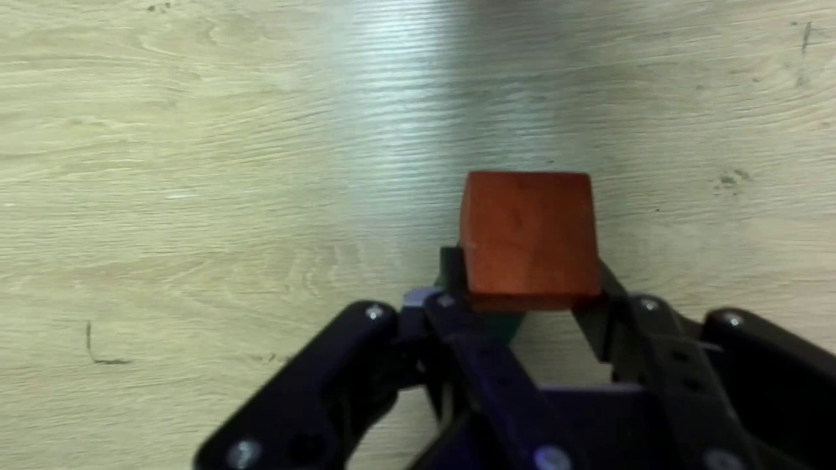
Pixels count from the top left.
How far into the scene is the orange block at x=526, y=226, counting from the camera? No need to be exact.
15 centimeters

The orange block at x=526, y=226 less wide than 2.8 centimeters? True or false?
False

